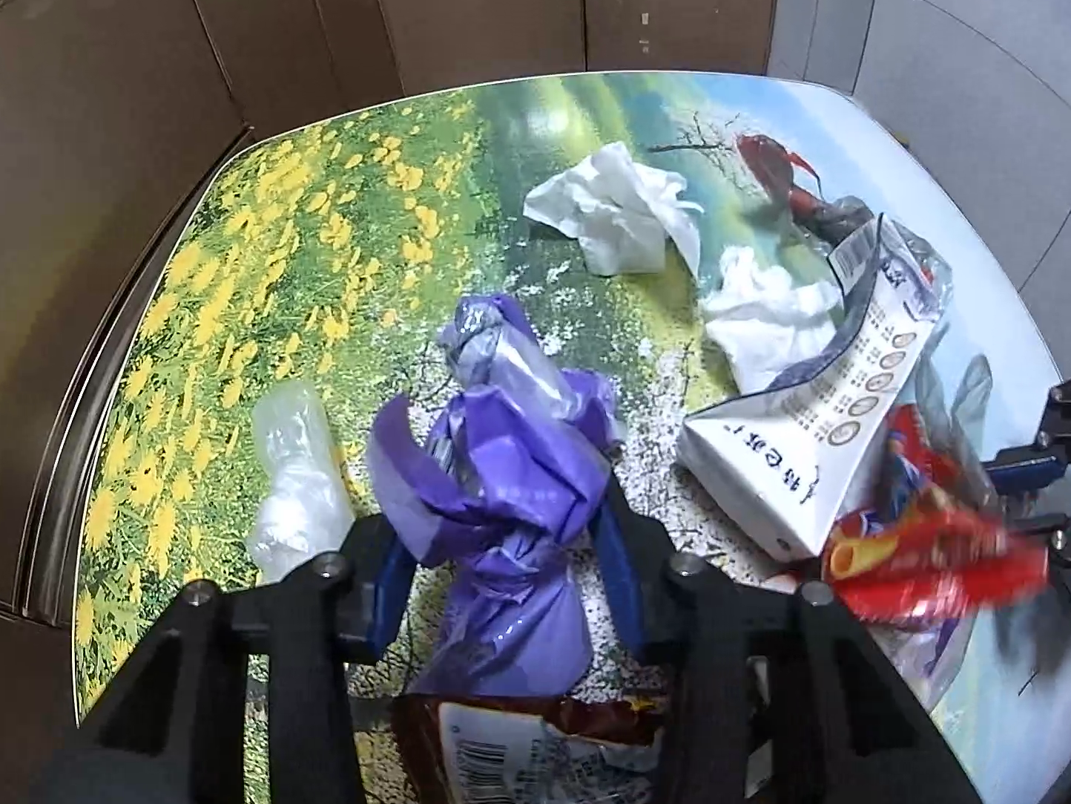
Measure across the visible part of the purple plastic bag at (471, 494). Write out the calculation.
Actual span ≈ 5.0 cm
Edges: (372, 482), (594, 510)
Span in the image = √((594 - 372)² + (510 - 482)²) = 224 px
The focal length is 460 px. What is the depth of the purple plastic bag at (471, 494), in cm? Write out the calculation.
Distance from the camera = focal length × actual span / span in the image = 460 × 5.0 / 224 = 10.3 cm
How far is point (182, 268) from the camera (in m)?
0.24
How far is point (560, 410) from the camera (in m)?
0.13
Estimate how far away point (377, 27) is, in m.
0.78
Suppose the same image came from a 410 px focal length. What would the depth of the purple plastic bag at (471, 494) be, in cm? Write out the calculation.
Distance from the camera = focal length × actual span / span in the image = 410 × 5.0 / 224 = 9.2 cm
